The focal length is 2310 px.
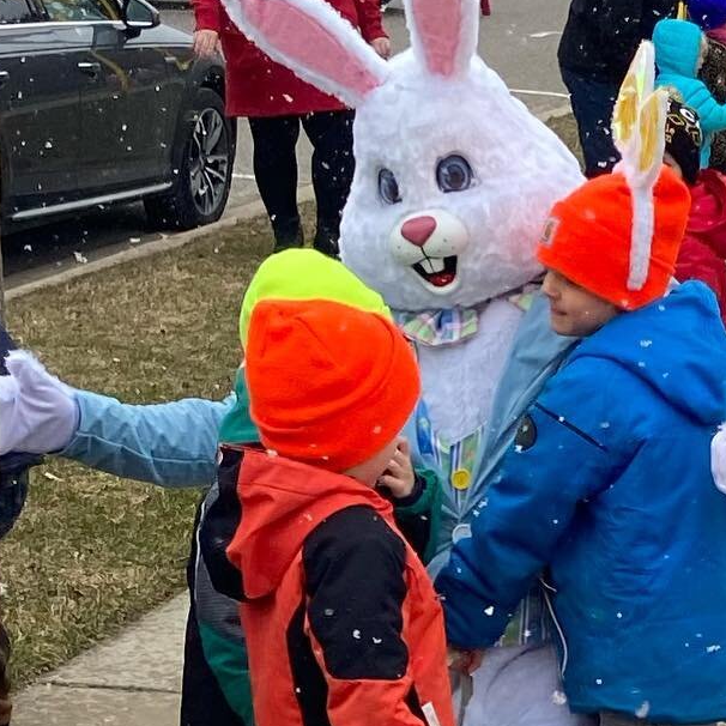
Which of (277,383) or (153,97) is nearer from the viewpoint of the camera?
(277,383)

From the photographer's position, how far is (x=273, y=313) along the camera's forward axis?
3236 millimetres

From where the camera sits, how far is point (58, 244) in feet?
37.8

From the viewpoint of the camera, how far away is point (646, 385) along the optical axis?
3513 millimetres

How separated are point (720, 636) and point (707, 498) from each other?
0.70 ft

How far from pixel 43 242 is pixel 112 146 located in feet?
2.62

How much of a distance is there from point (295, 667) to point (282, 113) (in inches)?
248

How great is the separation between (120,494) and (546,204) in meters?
3.30

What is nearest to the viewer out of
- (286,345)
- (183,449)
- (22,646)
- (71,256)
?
(286,345)

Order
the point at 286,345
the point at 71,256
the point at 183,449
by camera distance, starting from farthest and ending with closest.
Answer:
the point at 71,256 → the point at 183,449 → the point at 286,345

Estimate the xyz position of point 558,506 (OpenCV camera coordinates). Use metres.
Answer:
(0.30, 0.22, 3.49)

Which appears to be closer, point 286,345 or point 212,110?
point 286,345

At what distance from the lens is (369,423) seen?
3.23 m

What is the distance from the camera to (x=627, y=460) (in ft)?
11.4

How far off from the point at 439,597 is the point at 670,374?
50 cm

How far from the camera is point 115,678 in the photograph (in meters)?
5.53

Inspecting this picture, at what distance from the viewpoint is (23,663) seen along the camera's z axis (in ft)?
18.4

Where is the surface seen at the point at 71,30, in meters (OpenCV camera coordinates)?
(-1.37, -1.56, 10.98)

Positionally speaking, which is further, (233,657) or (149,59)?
(149,59)

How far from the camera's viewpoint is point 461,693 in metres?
3.94

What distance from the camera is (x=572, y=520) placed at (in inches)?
139

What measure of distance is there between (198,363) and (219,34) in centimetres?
177

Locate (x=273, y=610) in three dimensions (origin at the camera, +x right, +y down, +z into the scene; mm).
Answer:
(-125, 347, 3240)
